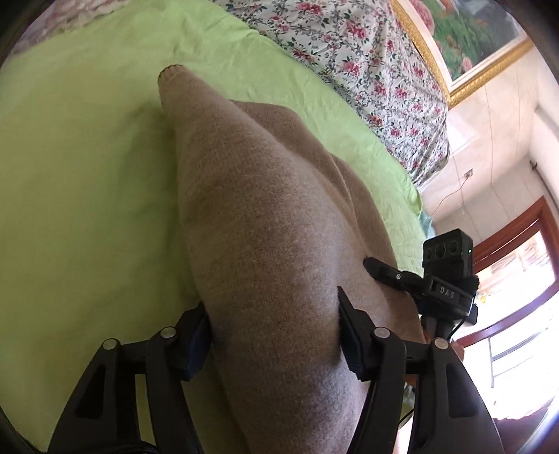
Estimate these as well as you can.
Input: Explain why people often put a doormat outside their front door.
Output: It lets people wipe dirt off their shoes before they come inside.
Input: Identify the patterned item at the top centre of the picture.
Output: floral fabric
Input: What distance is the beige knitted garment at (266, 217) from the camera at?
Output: 95mm
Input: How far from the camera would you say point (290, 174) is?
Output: 109mm
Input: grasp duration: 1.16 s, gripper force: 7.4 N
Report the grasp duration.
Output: 1.16 s
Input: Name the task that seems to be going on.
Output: handling a garment on a bed
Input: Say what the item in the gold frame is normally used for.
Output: decorating a wall
